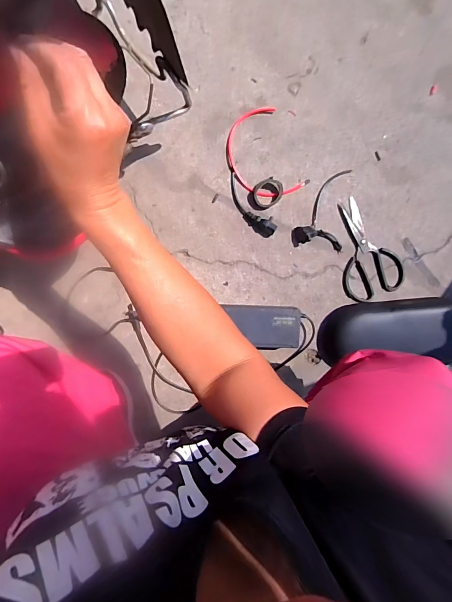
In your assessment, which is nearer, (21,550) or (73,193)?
(21,550)

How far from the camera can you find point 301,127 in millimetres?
731

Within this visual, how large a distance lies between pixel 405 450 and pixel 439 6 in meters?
0.99

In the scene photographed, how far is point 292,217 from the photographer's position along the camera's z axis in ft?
2.46

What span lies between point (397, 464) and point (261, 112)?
2.938 feet

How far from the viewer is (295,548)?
0.21 m

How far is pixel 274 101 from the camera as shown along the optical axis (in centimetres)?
72.4

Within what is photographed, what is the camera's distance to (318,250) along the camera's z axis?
75.5cm

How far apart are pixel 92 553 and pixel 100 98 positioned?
309 mm

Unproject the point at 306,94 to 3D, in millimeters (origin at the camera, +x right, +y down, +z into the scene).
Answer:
(166, -424, 728)

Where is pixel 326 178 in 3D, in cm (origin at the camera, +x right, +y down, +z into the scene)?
(21.1, -25.8, 74.6)

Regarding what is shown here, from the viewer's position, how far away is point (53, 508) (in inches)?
9.95

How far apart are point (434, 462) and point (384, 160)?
722 millimetres

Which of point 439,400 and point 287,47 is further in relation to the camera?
point 439,400

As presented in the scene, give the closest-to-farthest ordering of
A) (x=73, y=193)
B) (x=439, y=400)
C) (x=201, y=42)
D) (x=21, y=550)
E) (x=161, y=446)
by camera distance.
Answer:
(x=21, y=550), (x=73, y=193), (x=161, y=446), (x=201, y=42), (x=439, y=400)

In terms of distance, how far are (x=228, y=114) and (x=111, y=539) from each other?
28.80 inches

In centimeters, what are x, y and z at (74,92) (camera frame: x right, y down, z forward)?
(-10.6, -14.6, 24.9)

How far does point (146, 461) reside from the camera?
297mm

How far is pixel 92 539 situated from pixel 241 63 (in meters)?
0.80

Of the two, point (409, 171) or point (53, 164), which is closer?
point (53, 164)

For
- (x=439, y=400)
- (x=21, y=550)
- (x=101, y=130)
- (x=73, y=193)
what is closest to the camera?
(x=21, y=550)

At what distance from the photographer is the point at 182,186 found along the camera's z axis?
729mm

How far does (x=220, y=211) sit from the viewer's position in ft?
2.42
